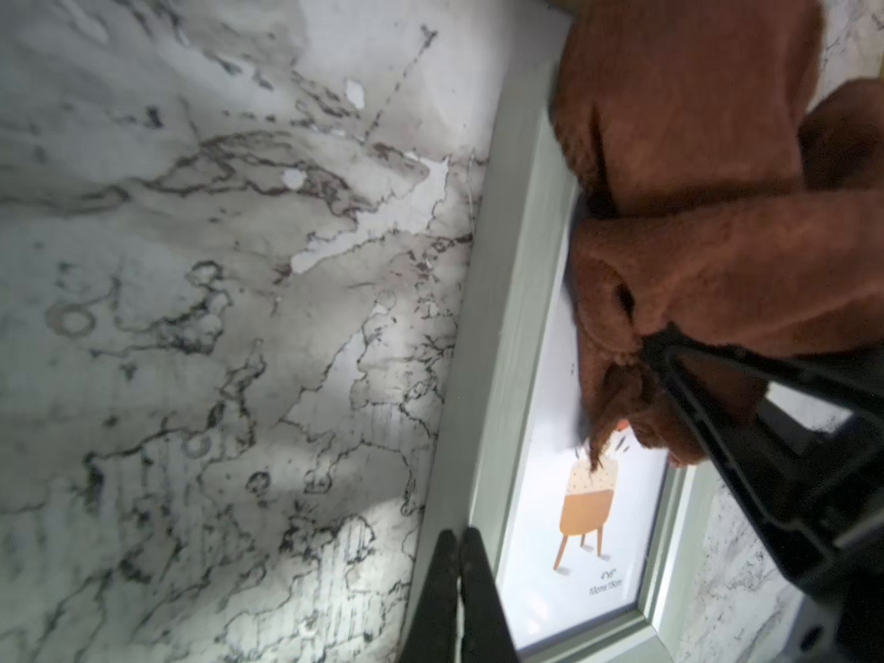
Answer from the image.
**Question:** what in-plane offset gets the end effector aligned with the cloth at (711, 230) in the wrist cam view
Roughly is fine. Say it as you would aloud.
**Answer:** Right by five centimetres, up by seven centimetres.

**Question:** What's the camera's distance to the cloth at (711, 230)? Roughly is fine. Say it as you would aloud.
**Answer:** Seven centimetres.

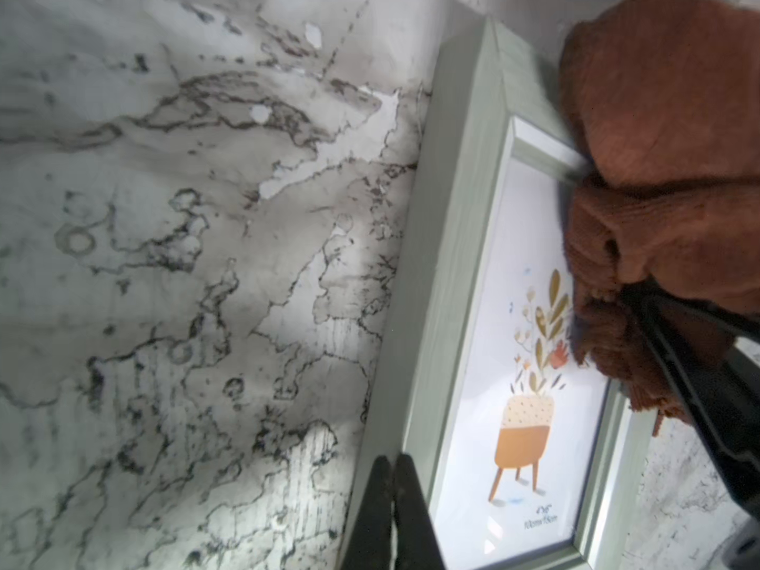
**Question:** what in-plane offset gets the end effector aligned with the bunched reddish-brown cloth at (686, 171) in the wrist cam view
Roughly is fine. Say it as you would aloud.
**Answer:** Right by eight centimetres, up by seven centimetres.

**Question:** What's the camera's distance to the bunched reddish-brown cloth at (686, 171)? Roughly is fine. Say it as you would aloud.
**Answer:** Nine centimetres.

